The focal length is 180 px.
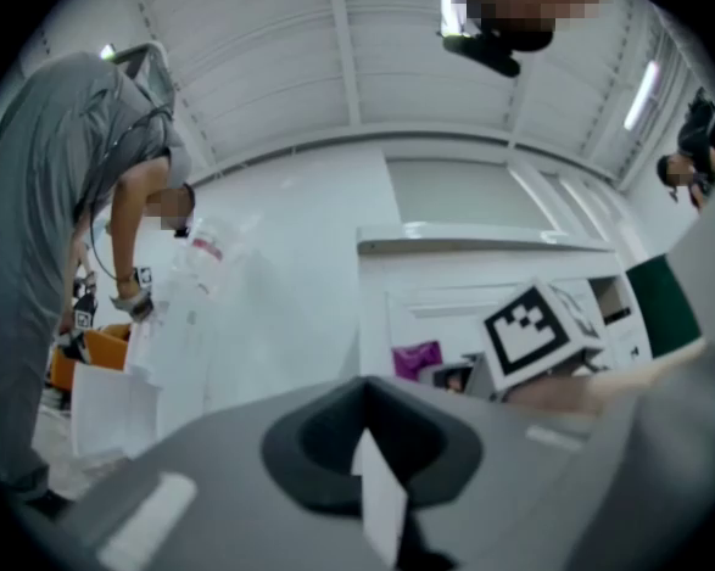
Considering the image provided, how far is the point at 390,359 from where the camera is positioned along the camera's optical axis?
0.283 metres

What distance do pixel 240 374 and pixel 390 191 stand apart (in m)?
1.479

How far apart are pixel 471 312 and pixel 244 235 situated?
4.763 ft

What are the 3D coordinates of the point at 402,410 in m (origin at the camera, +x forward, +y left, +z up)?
(0.075, -0.021, -0.059)

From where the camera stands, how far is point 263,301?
93.3cm

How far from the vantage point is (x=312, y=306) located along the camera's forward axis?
0.895 metres

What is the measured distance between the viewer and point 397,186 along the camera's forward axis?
1.529m

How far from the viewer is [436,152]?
167.4 centimetres

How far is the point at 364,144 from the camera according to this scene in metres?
1.707

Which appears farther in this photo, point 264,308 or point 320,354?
point 264,308

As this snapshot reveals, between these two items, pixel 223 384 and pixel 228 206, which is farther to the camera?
pixel 228 206

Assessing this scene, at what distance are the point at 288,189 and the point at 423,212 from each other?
1151 mm

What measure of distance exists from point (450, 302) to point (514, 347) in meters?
0.229

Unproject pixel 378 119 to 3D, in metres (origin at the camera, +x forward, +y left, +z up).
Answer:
(1.583, -0.211, 1.800)

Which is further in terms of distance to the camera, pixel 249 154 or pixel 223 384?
pixel 249 154

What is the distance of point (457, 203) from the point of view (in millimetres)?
1366

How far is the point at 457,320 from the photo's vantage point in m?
0.305
